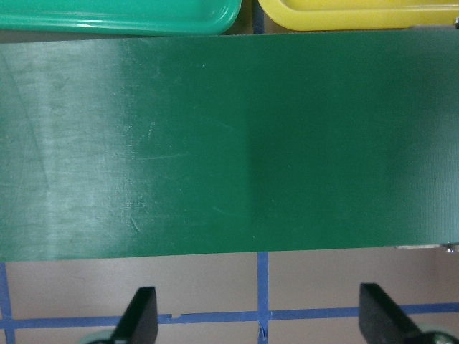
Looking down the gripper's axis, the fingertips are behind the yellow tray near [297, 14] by 0.12 meters.
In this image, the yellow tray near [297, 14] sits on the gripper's right.
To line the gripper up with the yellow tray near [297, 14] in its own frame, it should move 0.04 meters right and 0.17 meters up.
